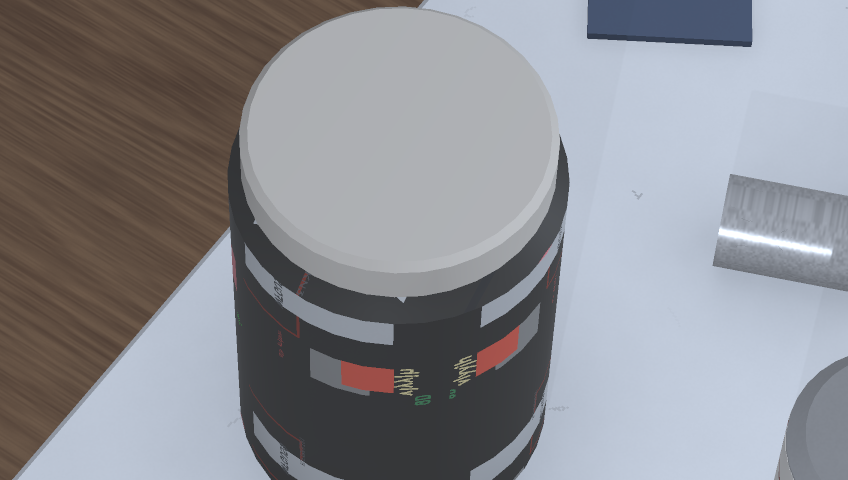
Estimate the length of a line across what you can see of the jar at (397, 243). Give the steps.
Actual size ≈ 8.2 cm
Opposite edges: (231, 243), (562, 243)
Apparent size = 562 - 231 = 331 px
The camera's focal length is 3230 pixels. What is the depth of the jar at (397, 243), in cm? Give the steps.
Depth = focal length * actual size / apparent size = 3230 * 8.2 / 331 = 80.0 cm
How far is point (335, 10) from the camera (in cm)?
184.8
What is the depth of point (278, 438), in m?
0.856
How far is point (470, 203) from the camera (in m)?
0.775
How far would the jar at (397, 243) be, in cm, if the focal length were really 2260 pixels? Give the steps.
Depth = focal length * actual size / apparent size = 2260 * 8.2 / 331 = 56.0 cm
